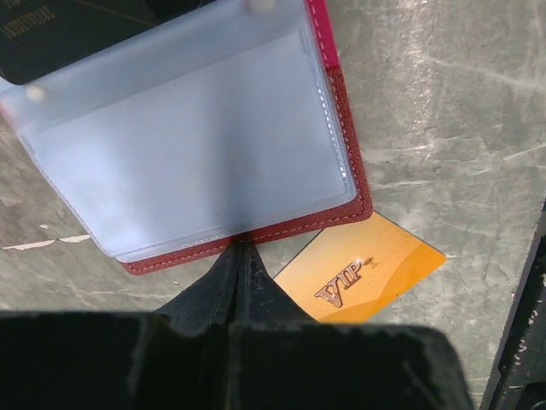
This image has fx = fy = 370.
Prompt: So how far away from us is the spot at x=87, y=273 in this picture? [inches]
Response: 6.4 inches

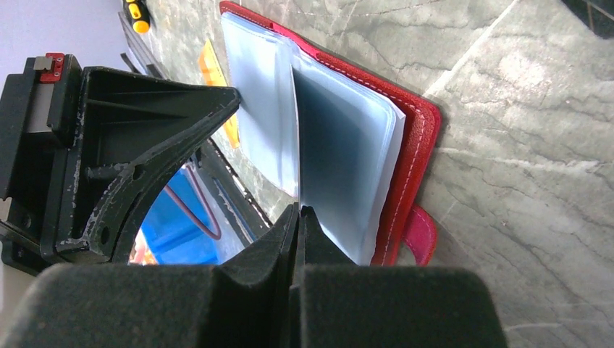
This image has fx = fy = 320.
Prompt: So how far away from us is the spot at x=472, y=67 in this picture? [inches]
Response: 3.3 inches

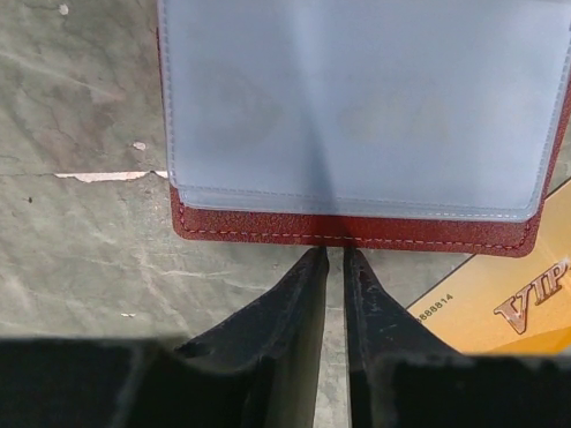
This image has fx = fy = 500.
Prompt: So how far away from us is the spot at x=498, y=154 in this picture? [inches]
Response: 4.7 inches

